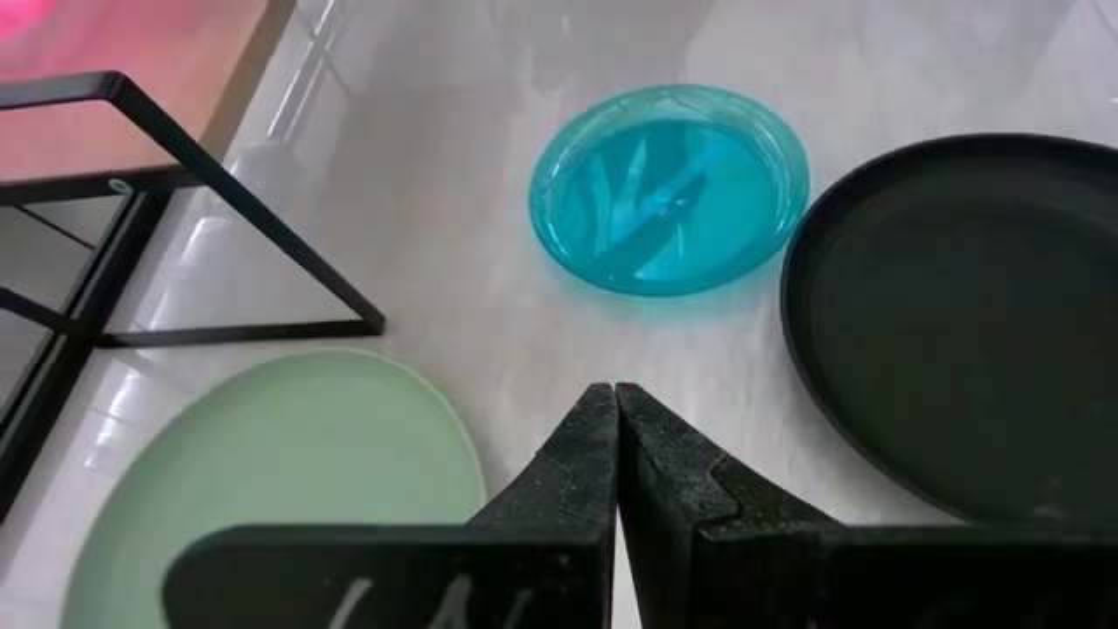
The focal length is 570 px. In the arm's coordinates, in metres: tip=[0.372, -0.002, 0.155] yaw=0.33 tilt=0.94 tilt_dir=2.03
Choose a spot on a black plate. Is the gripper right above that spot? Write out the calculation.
Black plate: at (949, 315)
Where the gripper would land: (653, 564)
Error right in the picture ≈ 0.144 m
Error up in the picture ≈ 0.100 m
Picture right, in the arm's axes = (cos(yaw), sin(yaw)) = (cos(0.33), sin(0.33)) = (0.946, 0.324)
Picture up, in the arm's axes = (-sin(yaw), cos(yaw)) = (-0.324, 0.946)
Move = error right × picture right + error up × picture up = 0.144 × (0.946, 0.324) + 0.100 × (-0.324, 0.946) = (0.104, 0.141) m
Target = tip + move = (0.372, -0.002) + (0.104, 0.141) = (0.476, 0.139) m
Distance to move = √(0.104² + 0.141²) = 0.175 m
Lined up (within 0.02 m)? 0.175 ≥ 0.02, so no
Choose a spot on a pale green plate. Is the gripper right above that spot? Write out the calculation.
Pale green plate: at (324, 439)
Where the gripper would land: (653, 564)
Error right in the picture ≈ -0.165 m
Error up in the picture ≈ 0.066 m
Picture right, in the arm's axes = (cos(yaw), sin(yaw)) = (cos(0.33), sin(0.33)) = (0.946, 0.324)
Picture up, in the arm's axes = (-sin(yaw), cos(yaw)) = (-0.324, 0.946)
Move = error right × picture right + error up × picture up = -0.165 × (0.946, 0.324) + 0.066 × (-0.324, 0.946) = (-0.177, 0.009) m
Target = tip + move = (0.372, -0.002) + (-0.177, 0.009) = (0.195, 0.007) m
Distance to move = √((-0.177)² + 0.009²) = 0.177 m
Lined up (within 0.02 m)? 0.177 ≥ 0.02, so no
